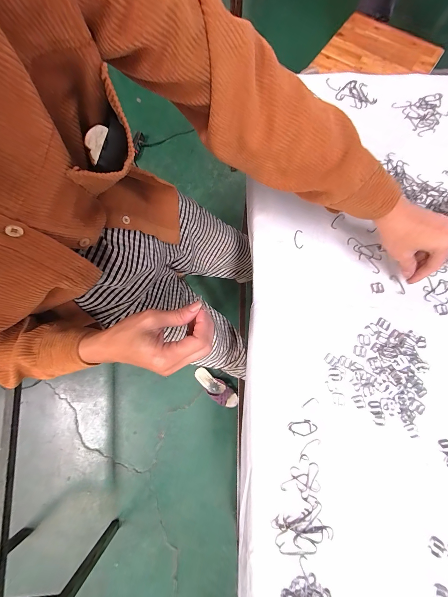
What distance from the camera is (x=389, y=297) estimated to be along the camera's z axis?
367mm

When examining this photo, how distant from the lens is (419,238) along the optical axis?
0.947 ft

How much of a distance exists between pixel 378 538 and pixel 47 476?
53.68 inches

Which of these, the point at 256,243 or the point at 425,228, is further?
the point at 256,243

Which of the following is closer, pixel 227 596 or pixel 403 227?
pixel 403 227

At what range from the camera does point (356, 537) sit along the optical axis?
0.972 ft

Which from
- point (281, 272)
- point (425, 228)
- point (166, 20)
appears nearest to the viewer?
point (166, 20)

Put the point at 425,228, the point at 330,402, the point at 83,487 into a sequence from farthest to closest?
the point at 83,487 → the point at 330,402 → the point at 425,228

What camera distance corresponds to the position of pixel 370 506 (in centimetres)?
30.5

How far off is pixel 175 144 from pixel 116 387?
1433mm

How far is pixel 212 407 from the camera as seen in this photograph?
104.4 centimetres

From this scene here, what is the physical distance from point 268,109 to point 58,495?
1.508 m

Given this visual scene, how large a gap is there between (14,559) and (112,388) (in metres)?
0.634

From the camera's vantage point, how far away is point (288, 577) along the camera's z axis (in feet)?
0.937

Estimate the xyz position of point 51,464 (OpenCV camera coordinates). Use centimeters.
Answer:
(-74.2, 71.8, 103.1)

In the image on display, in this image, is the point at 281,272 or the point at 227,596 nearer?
the point at 281,272

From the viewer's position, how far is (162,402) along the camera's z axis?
1.080 metres

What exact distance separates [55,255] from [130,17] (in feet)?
0.620

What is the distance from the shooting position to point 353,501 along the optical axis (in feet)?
1.002

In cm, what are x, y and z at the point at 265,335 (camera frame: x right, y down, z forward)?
(6.3, 5.5, 35.9)

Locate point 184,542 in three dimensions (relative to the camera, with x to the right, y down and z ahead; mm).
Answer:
(-156, 959, 937)

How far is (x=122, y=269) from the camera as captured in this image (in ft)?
1.146

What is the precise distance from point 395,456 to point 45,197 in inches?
19.40
